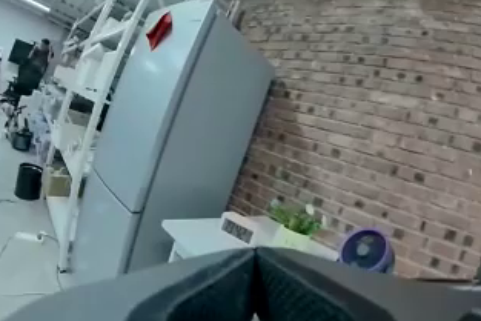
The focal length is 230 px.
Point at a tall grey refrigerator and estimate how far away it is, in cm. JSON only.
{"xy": [172, 129], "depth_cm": 81.0}
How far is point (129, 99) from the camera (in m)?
0.921
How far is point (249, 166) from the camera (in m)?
1.240
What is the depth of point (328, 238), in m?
0.933
